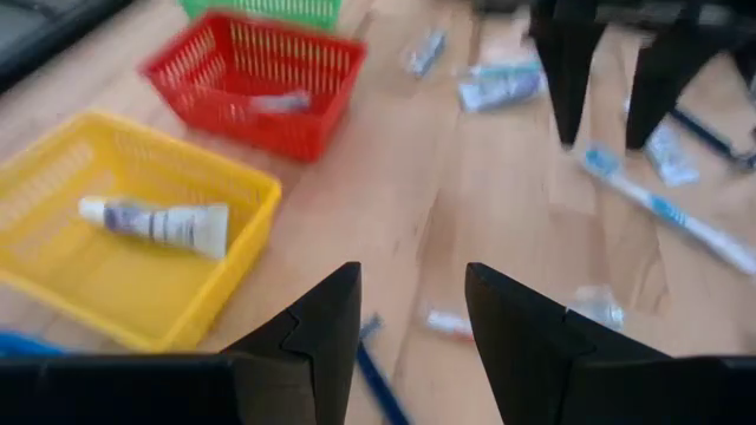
Query: what is distance of the toothpaste tube located at (182, 226) to the camera
Report lengths in mm.
Result: about 247mm
Query: tool tip to the yellow basket located at (143, 289), distance please
Report lengths in mm.
Result: about 211mm
Query: Is the toothpaste tube located at (182, 226) sitting left or right of the fingertips?
Result: left
